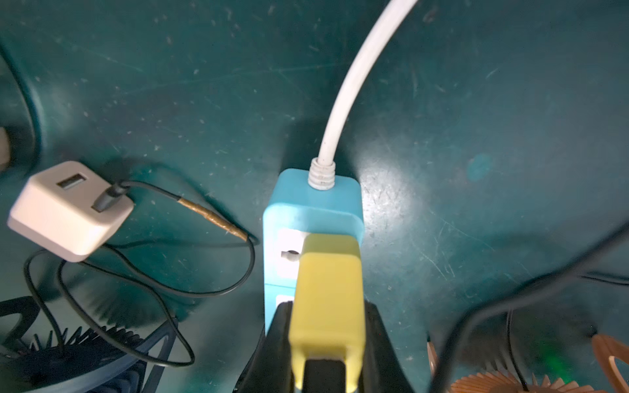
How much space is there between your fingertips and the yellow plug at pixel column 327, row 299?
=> 1.9 centimetres
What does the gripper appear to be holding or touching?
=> A yellow block-shaped object
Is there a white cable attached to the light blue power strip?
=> Yes
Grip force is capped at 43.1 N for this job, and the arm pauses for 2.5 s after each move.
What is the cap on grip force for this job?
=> The grip force is capped at 43.1 N.
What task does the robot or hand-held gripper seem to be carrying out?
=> Plugging into or unplugging from a power strip
